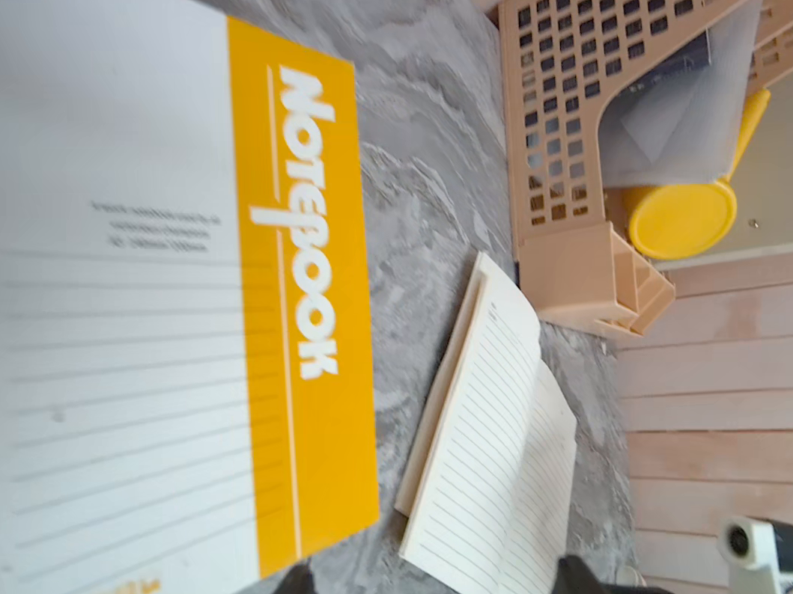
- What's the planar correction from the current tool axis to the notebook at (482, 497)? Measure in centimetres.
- right: 3.3 cm / down: 19.4 cm
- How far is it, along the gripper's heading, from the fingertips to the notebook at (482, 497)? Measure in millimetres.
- 196 mm
